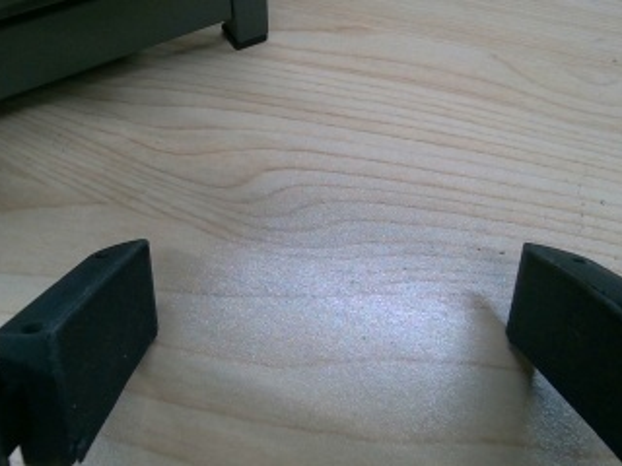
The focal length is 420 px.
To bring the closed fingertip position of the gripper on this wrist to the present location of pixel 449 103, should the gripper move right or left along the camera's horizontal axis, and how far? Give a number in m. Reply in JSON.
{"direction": "right", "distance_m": 0.027}

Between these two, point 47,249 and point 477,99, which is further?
point 477,99

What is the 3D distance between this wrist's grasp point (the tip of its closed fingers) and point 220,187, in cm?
4.1

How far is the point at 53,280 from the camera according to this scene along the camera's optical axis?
0.234 ft

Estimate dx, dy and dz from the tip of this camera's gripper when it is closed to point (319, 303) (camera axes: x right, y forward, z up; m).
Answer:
(-0.003, -0.040, -0.004)

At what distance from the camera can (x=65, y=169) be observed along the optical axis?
8.3 centimetres

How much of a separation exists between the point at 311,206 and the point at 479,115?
4.5 cm

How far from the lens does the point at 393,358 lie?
69 millimetres

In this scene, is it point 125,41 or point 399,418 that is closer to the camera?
point 399,418

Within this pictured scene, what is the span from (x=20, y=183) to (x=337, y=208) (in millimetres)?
63

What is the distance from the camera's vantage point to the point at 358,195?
0.084 m

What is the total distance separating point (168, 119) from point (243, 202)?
2.8cm

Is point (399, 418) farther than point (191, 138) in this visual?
No

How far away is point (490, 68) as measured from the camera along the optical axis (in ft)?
0.342

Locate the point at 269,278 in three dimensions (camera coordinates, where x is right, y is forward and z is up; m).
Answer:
(-0.007, 0.075, -0.008)

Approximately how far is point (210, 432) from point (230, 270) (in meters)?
0.026

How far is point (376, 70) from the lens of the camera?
10.2 cm

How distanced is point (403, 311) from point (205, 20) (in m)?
0.075

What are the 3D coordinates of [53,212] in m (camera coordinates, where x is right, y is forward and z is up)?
(-0.049, 0.078, 0.004)

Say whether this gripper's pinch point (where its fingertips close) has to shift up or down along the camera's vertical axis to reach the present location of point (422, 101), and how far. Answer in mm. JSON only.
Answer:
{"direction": "up", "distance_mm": 39}

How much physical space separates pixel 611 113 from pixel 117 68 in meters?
0.115

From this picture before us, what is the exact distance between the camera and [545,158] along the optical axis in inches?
3.59

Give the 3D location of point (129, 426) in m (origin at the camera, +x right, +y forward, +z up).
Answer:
(-0.027, 0.062, -0.029)

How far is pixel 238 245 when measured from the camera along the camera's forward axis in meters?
0.077

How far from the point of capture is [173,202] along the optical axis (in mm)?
81
